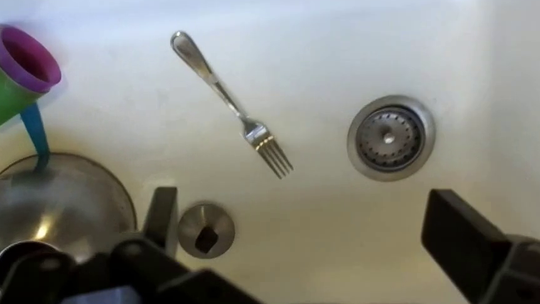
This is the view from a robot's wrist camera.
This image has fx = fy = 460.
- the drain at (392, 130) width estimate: 10.9 cm
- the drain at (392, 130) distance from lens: 57.7 cm
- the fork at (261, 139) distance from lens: 56.9 cm
